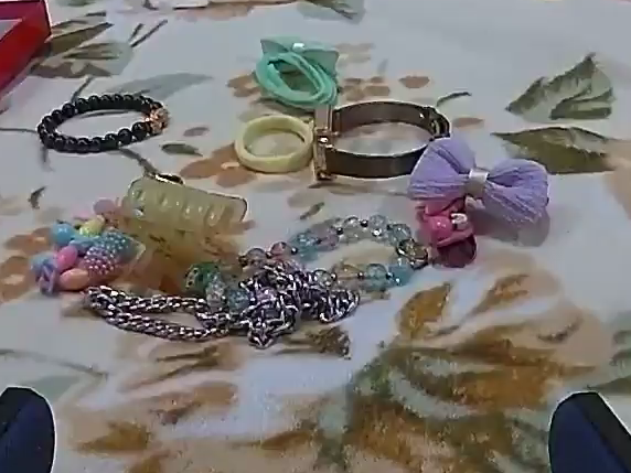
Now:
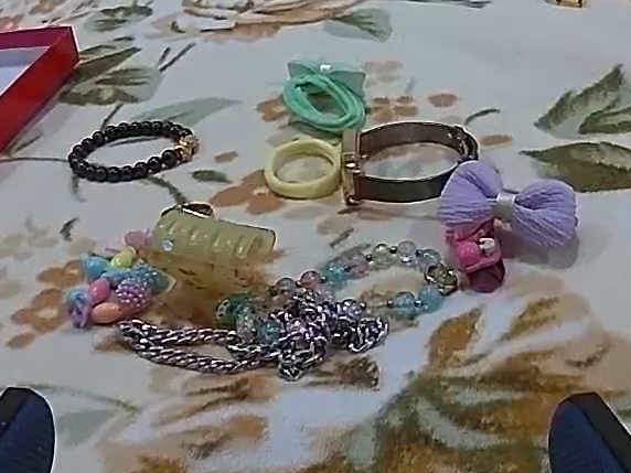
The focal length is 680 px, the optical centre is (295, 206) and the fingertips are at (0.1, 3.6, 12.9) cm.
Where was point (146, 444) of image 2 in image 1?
[113, 410]
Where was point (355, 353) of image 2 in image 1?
[326, 323]
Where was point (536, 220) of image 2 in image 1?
[508, 197]
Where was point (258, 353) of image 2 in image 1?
[228, 321]
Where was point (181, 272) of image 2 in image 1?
[151, 239]
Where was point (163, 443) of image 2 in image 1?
[130, 409]
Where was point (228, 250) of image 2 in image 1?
[200, 218]
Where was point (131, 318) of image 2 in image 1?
[99, 284]
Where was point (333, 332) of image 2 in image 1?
[304, 302]
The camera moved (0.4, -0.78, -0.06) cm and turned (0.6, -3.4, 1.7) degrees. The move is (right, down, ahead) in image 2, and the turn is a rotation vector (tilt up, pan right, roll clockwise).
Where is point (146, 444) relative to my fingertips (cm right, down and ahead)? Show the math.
Same point in image 1: (113, 410)
Lens distortion: too large to triangulate
Estimated depth ≈ 19.1 cm
Right of the camera ≈ -4.5 cm
Down from the camera ≈ 7.1 cm
From the fingertips = (right, down, depth) - fingertips = (-4.5, 7.1, 19.1) - (0.1, 3.6, 12.9) = (-4.6, 3.5, 6.2) cm
Is that point where the fingertips would close? no
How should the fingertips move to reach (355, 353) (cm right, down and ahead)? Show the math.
Same point in image 1: (326, 323)
Lens distortion: small
With the camera's turn undone = (326, 323) rotated by (-0.6, 3.4, -1.7) degrees = (370, 329)
Shift in y = 329 - 353 = -24 px
Pixels from centre = 329 - 206 = 123 px
Depth = (focal length × move down - pixels from centre × move ahead) / shift = (680 × (-0.78) - 123 × (-0.06)) / (-24) = (-530.4 - (-7.38)) / (-24) = -523.02 / (-24) = 21.8 cm
Right of the camera = (x - centre x) × depth / focal length = (355 - 295) × 21.8 / 680 = 1.9 cm
Down from the camera = (y - centre y) × depth / focal length = (353 - 206) × 21.8 / 680 = 4.7 cm
From the fingertips = (right, down, depth) - fingertips = (1.9, 4.7, 21.8) - (0.1, 3.6, 12.9) = (1.8, 1.1, 8.9) cm
Is that point where the fingertips would close? no
